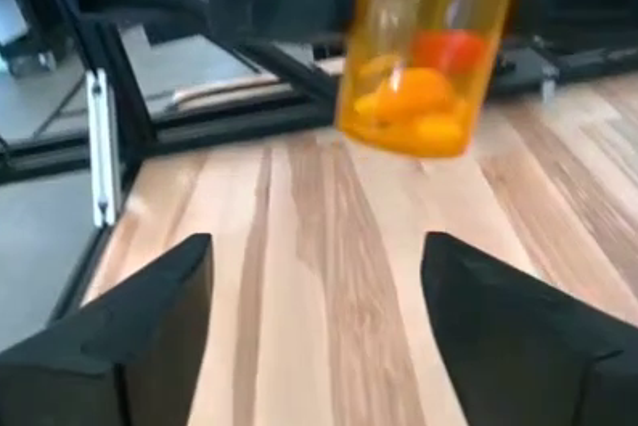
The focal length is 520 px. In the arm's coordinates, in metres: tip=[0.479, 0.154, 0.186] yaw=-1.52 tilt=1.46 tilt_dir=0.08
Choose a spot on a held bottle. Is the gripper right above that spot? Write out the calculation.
Held bottle: pixel (434, 20)
Spot straight below the gripper: below the picture
Offset right in the picture: about 0.025 m
Offset up in the picture: about -0.014 m, after correcting for the viewing angle (in raw pixels, the point is above the landing spot)
Picture right, in the arm's axes = (cos(yaw), sin(yaw)) = (cos(-1.52), sin(-1.52)) = (0.051, -0.999)
Picture up, in the arm's axes = (-sin(yaw), cos(yaw)) = (0.999, 0.051)
Move = offset right * picture right + offset up * picture up = 0.025 * (0.051, -0.999) + (-0.014) * (0.999, 0.051) = (-0.013, -0.026) m
New position = tip + move = (0.479, 0.154) + (-0.013, -0.026) = (0.466, 0.128) m
Length of the move = sqrt((-0.013)^2 + (-0.026)^2) = 0.029 m
Lined up (within 0.02 m)? 0.029 >= 0.02, so no
